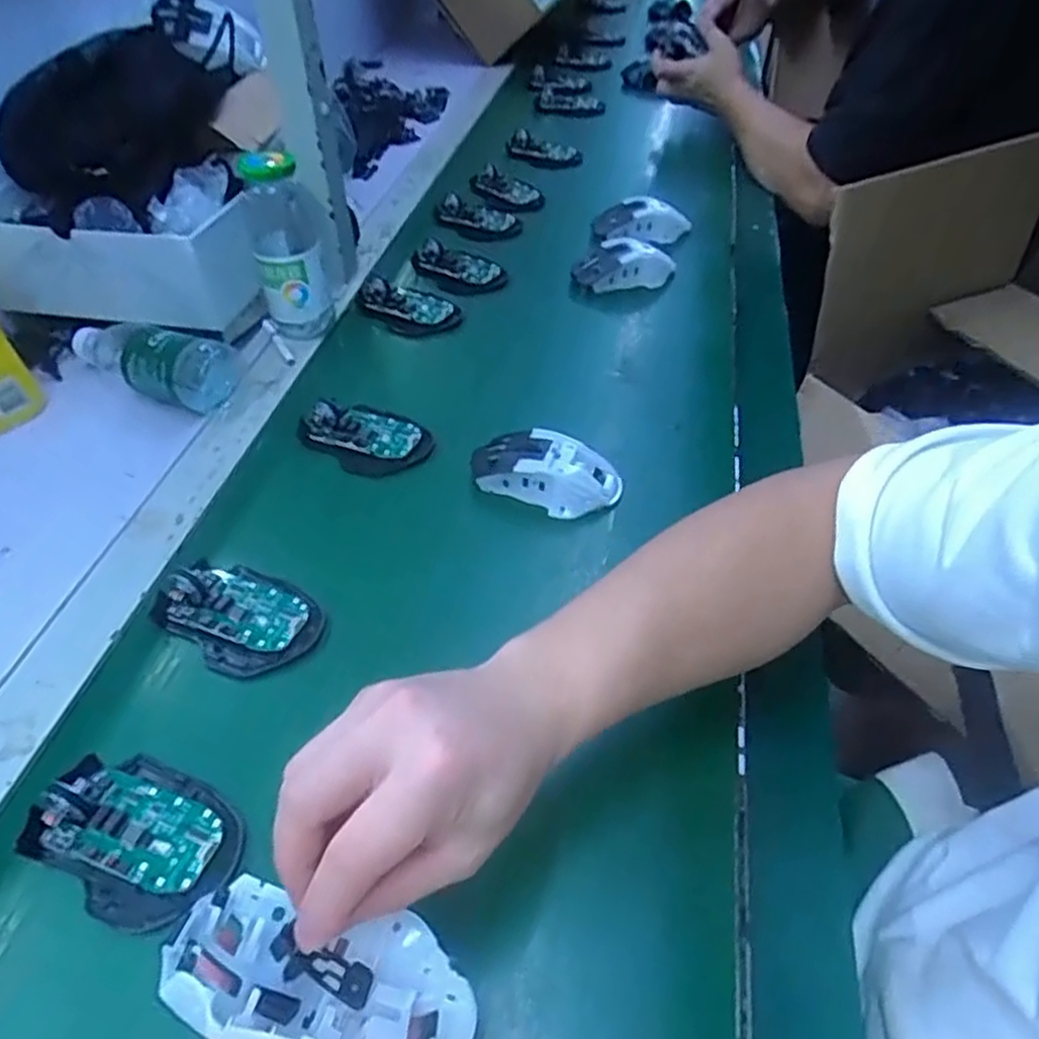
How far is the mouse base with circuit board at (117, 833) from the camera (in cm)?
39.6
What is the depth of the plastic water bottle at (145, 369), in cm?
67.2
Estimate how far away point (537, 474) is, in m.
0.56
